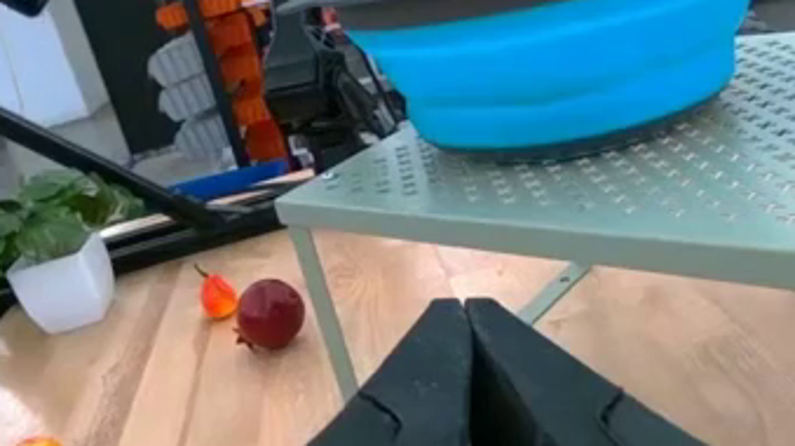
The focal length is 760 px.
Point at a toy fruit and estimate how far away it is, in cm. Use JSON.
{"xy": [270, 311], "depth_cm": 52.4}
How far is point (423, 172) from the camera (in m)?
0.34
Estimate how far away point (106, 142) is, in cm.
478.7
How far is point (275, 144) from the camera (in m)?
2.88
